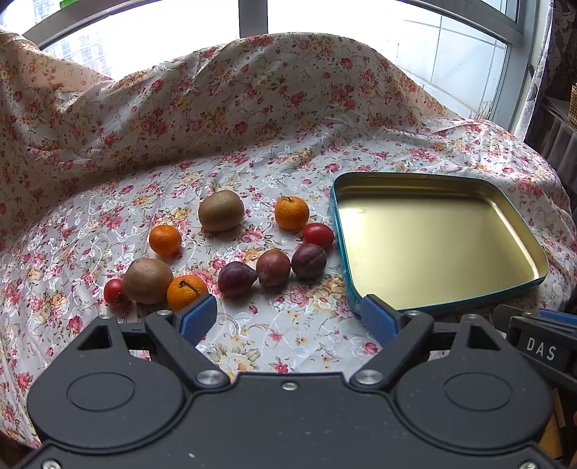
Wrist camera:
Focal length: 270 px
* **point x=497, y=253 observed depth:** 29.9 cm
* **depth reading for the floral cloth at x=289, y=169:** 42.6 cm
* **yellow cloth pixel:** not in this picture
